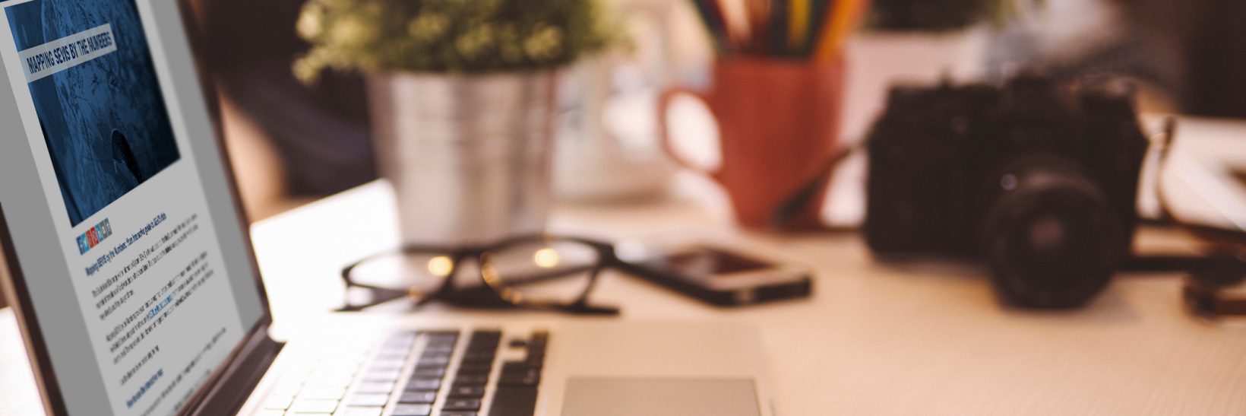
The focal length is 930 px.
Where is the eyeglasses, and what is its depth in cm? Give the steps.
Position in the image: (491, 271)
Opposite edges: (344, 279), (621, 261)
Apparent size = √((621 − 344)² + (279 − 261)²) = 278 px
Actual size ≈ 14.2 cm
Depth = focal length × actual size ÷ apparent size = 930 × 14.2 ÷ 278 = 47.5 cm
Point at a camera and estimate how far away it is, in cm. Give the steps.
Position in the image: (1010, 181)
Opposite edges: (868, 168), (1135, 193)
Apparent size = √((1135 − 868)² + (193 − 168)²) = 268 px
Actual size ≈ 13.8 cm
Depth = focal length × actual size ÷ apparent size = 930 × 13.8 ÷ 268 = 47.9 cm
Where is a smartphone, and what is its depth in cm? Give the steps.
Position in the image: (723, 275)
Opposite edges: (627, 263), (810, 285)
Apparent size = √((810 − 627)² + (285 − 263)²) = 184 px
Actual size ≈ 9.2 cm
Depth = focal length × actual size ÷ apparent size = 930 × 9.2 ÷ 184 = 46.5 cm
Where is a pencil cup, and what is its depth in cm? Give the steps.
Position in the image: (769, 132)
Opposite edges: (759, 227), (778, 60)
Apparent size = √((778 − 759)² + (227 − 60)²) = 168 px
Actual size ≈ 10.1 cm
Depth = focal length × actual size ÷ apparent size = 930 × 10.1 ÷ 168 = 55.9 cm
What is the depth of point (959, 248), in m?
0.50
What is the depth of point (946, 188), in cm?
48.8
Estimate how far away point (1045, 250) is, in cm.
43.9
